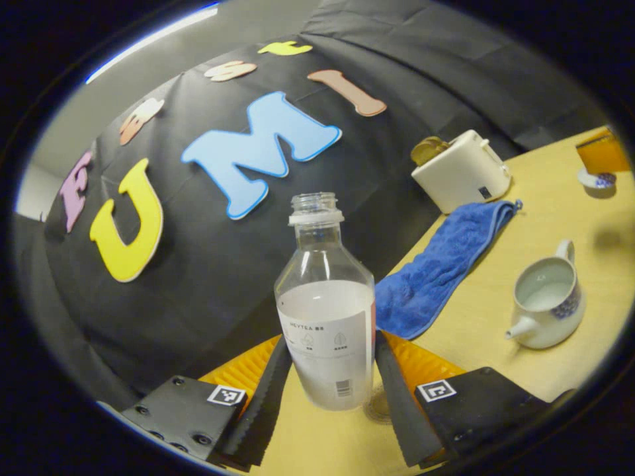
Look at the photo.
- Less than 400 mm from the camera: is that where the spot at pixel [392, 206] is? Reply YES or NO.
= NO.
- Which is nearest the camera out of the spot at pixel [252, 203] and the spot at pixel [482, 266]?
= spot at pixel [482, 266]
- At what distance from the camera does the spot at pixel [279, 357] appear? Use millimeters. No need to be exact. Leave out the unit.
= 105
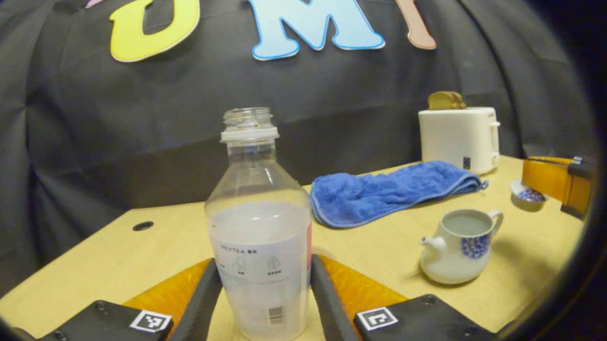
- Less than 600 mm from the camera: is that where the wooden table at [111, 264] is? Reply YES or NO.
= YES.
- Which is nearest the camera out of the spot at pixel [217, 291] and the spot at pixel [117, 49]?
= spot at pixel [217, 291]
- At what distance from the camera does the spot at pixel [367, 197] appear? Use millimeters. No need to be exact. Leave out the unit.
= 441
